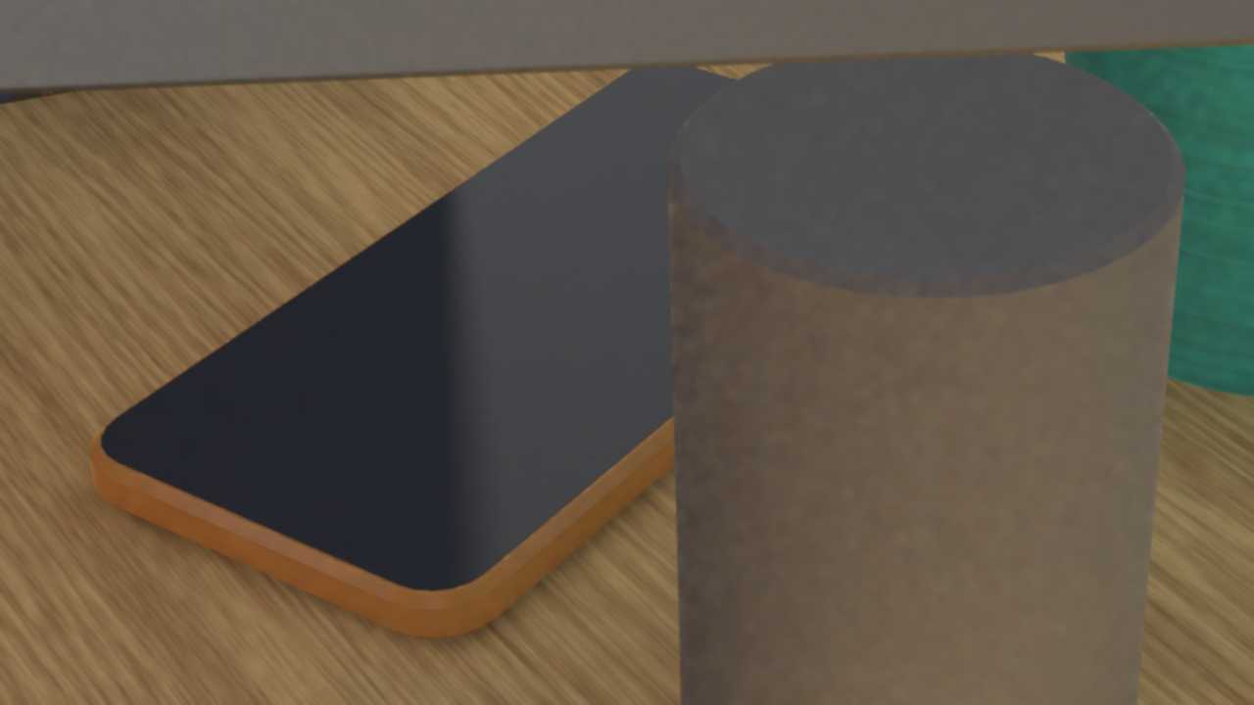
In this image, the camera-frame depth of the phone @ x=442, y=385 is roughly 16.6 inches.
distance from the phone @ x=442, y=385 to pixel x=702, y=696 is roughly 3.6 inches
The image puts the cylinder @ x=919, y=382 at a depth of 11.8 inches.
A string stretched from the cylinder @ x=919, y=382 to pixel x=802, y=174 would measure 1.2 inches.
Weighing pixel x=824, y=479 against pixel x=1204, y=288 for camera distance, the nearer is pixel x=824, y=479.
